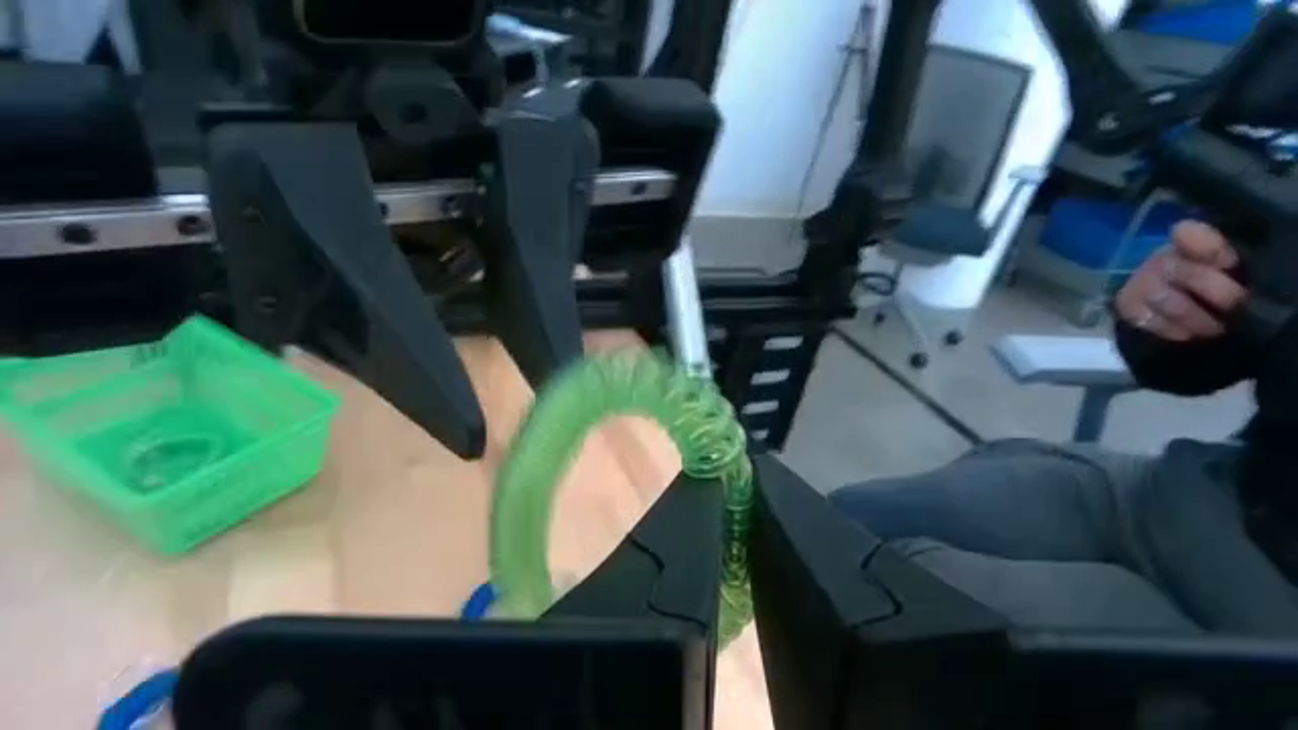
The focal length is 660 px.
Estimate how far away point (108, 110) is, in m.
0.131
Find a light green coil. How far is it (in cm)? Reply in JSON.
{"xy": [629, 384], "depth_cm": 10.2}
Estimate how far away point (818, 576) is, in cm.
6.5
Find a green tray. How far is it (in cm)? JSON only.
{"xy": [173, 424], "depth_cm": 41.0}
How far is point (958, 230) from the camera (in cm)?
219.3
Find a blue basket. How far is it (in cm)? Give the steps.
Pixel: (1088, 222)
Opposite edges: (1111, 272), (1115, 203)
Apparent span = √((1115 - 1111)² + (272 - 203)²) = 69 px
Real span ≈ 30.7 cm
Distance from the camera = focal length · real span / apparent span = 660 · 30.7 / 69 = 293.7 cm
